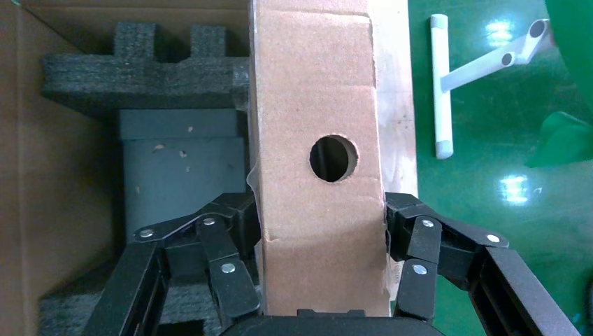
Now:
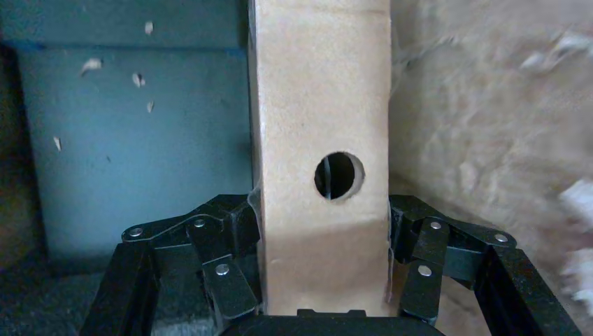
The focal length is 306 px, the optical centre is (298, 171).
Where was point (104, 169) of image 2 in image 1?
[161, 204]
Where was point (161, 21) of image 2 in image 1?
[197, 125]
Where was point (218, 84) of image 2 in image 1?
[226, 155]
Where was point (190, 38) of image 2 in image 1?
[211, 132]
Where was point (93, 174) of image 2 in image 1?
[155, 207]
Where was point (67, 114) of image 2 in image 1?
[145, 174]
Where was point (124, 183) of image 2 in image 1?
[172, 212]
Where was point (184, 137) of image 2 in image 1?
[206, 186]
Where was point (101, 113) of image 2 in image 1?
[162, 173]
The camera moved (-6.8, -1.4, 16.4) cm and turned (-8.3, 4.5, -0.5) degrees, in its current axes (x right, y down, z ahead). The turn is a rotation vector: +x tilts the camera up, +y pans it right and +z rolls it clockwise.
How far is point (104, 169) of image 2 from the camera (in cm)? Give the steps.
In image 1: (161, 204)
Lens distortion: small
With the camera's turn undone = (161, 204) rotated by (8.3, -4.5, 0.5) degrees = (132, 159)
Shift in x = 132 - 104 = 28 px
Pixels from centre = 132 - 298 = -166 px
Depth = (focal length · move right - pixels from centre · move ahead) / shift = (306 · (-6.8) - (-166) · 16.4) / 28 = (-2080.8 - (-2722.4)) / 28 = 641.6 / 28 = 22.9 cm
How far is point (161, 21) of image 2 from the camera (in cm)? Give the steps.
In image 1: (197, 125)
Lens distortion: small
With the camera's turn undone = (197, 125) rotated by (8.3, -4.5, 0.5) degrees = (166, 75)
Shift in y = 75 - 21 = 54 px
Pixels from centre = 75 - 171 = -96 px
Depth = (focal length · move down - pixels from centre · move ahead) / shift = (306 · (-1.4) - (-96) · 16.4) / 54 = (-428.4 - (-1574.4)) / 54 = 1146 / 54 = 21.2 cm
